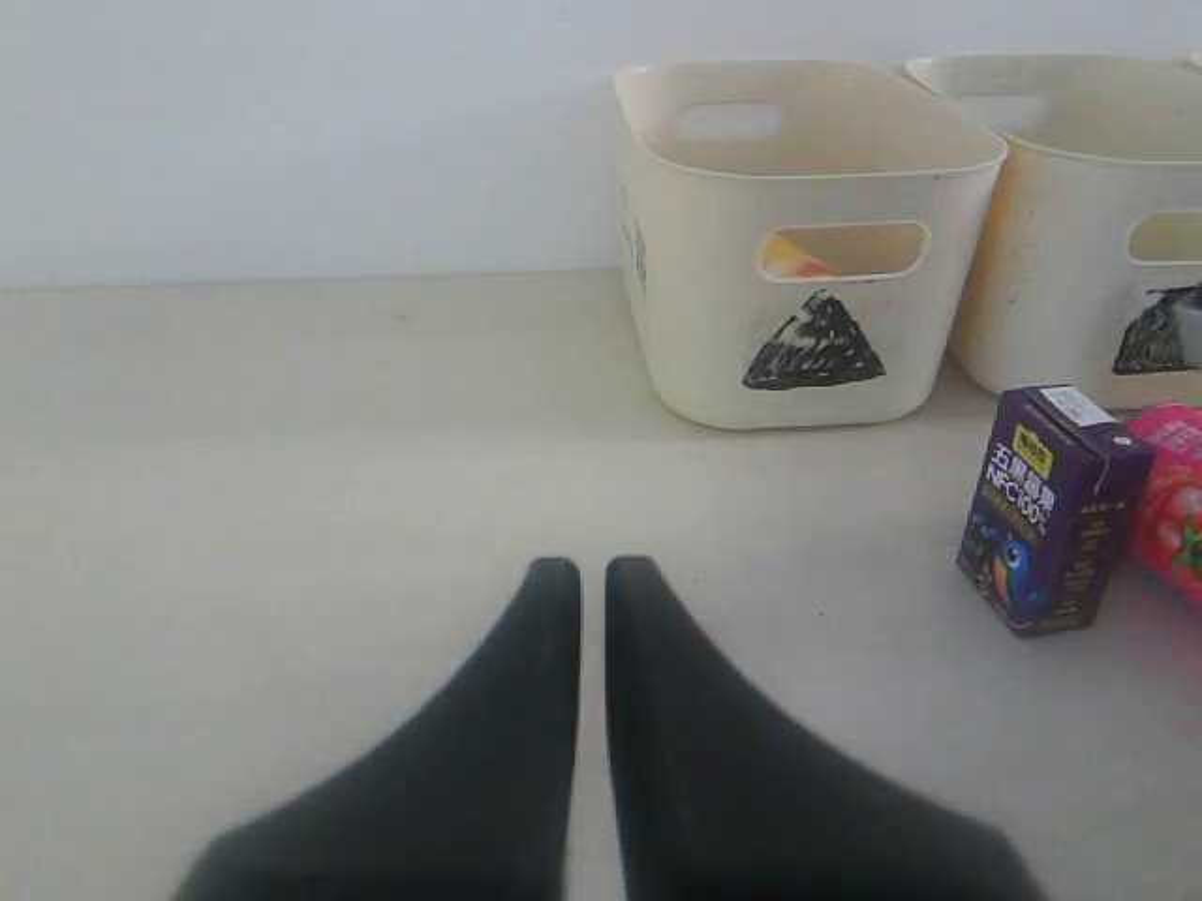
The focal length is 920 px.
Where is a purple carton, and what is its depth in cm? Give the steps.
Pixel: (1048, 509)
Opposite edges: (1021, 634), (1086, 395)
Span in pixels = √((1086 − 1021)² + (634 − 395)²) = 248 px
Real span ≈ 9.8 cm
Distance = focal length × real span / span in pixels = 920 × 9.8 / 248 = 36.4 cm
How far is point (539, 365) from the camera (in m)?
0.571
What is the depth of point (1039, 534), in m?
0.354
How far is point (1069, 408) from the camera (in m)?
0.354
